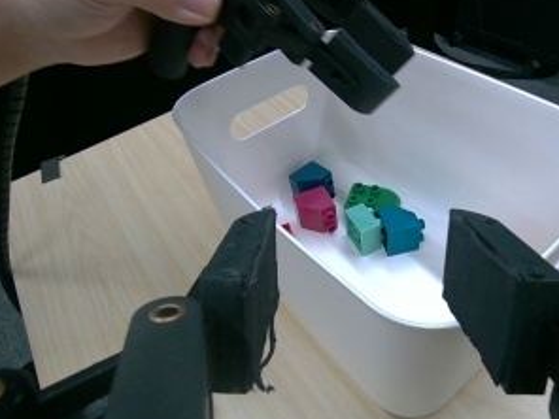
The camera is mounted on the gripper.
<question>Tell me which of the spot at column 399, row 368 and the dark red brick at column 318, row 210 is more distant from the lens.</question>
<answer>The dark red brick at column 318, row 210.</answer>
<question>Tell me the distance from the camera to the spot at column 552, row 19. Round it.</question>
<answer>~143 centimeters.</answer>
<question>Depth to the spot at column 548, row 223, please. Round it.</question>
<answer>~27 centimeters.</answer>
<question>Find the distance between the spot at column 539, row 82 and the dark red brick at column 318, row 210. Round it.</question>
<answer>~165 centimeters.</answer>
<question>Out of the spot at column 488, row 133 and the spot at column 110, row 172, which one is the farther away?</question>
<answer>The spot at column 110, row 172.</answer>
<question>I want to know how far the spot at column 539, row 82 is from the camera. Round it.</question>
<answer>~156 centimeters.</answer>
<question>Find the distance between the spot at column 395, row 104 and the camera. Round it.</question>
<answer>~35 centimeters.</answer>
